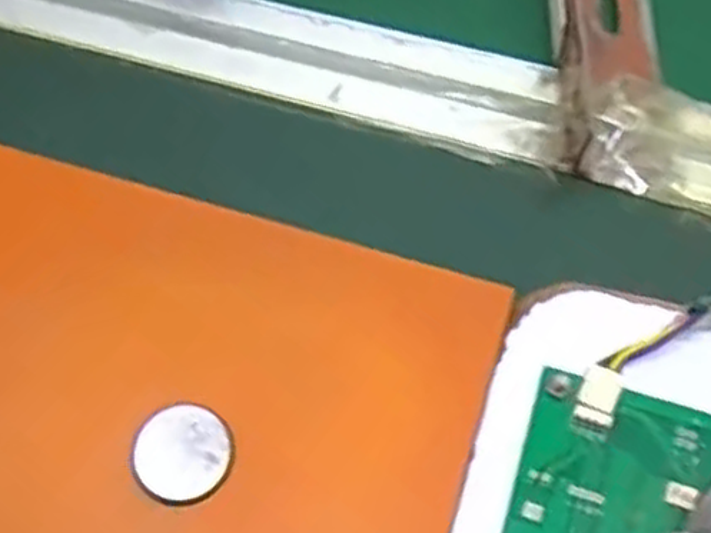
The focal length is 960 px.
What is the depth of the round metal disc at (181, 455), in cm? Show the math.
Opposite edges: (130, 454), (234, 454)
Actual size ≈ 3.1 cm
Size in pixels = 234 − 130 = 104 px
Distance = focal length × actual size / size in pixels = 960 × 3.1 / 104 = 28.6 cm
